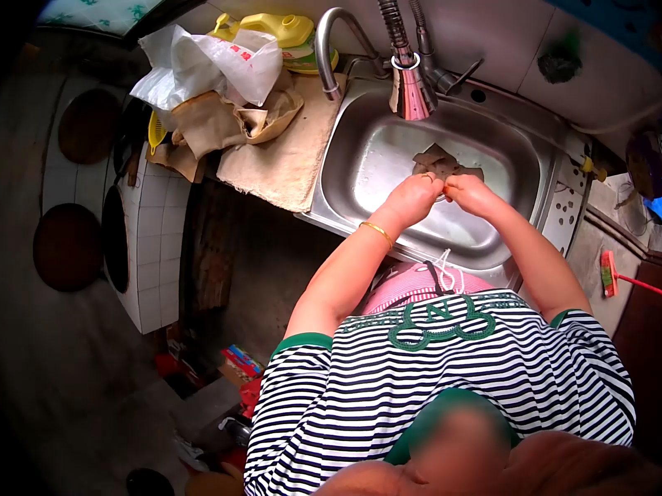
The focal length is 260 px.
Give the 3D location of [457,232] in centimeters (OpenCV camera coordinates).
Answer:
(32.4, -4.0, 60.1)

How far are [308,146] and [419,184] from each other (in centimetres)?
27.1

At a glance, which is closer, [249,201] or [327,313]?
[327,313]

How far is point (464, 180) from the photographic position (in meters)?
0.371

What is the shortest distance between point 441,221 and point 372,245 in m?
0.335

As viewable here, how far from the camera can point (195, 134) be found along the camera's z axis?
0.529 meters

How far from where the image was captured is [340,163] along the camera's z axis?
0.597 m

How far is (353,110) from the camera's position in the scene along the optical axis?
0.532 m

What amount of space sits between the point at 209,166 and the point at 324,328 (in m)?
0.632

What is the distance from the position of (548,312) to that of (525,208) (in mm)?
268

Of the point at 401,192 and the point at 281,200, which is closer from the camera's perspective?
the point at 401,192

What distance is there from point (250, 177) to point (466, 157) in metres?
0.567

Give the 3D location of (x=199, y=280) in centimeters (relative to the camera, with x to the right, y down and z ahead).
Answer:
(-88.0, 21.6, 152.9)

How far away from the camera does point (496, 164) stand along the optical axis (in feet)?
1.695

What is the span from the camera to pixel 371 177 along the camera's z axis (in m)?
0.672

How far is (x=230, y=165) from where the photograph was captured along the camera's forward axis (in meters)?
0.654

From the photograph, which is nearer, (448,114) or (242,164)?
(448,114)

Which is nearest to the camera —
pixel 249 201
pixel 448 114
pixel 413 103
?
pixel 413 103

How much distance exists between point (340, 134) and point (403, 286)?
378mm

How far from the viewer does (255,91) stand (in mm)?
437

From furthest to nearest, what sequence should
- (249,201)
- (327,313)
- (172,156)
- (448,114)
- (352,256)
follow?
(249,201) → (172,156) → (448,114) → (352,256) → (327,313)

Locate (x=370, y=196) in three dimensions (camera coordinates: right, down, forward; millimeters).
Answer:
(107, -141, 679)

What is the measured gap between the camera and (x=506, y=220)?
0.325 metres
